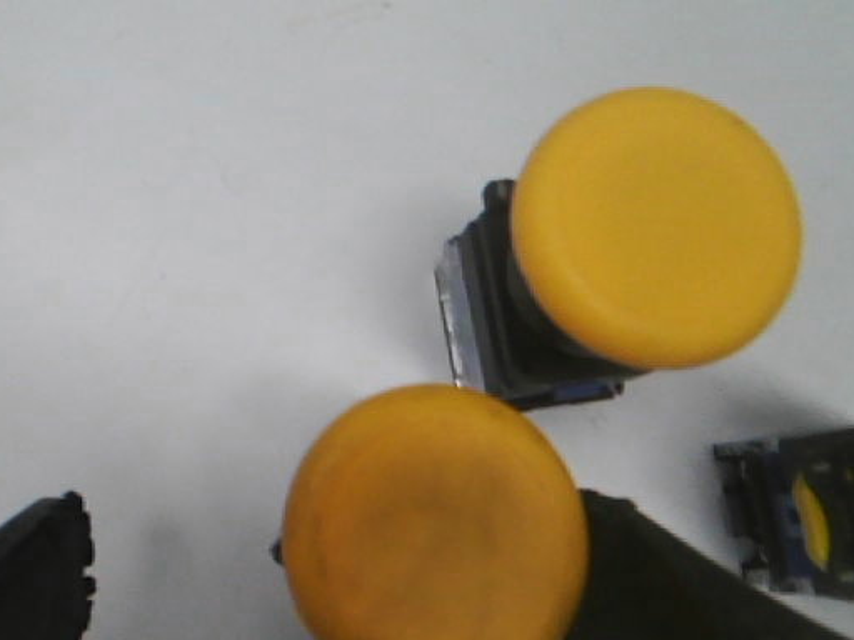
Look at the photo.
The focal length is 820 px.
| width of the yellow button at (658, 217) in scene | 39 mm. |
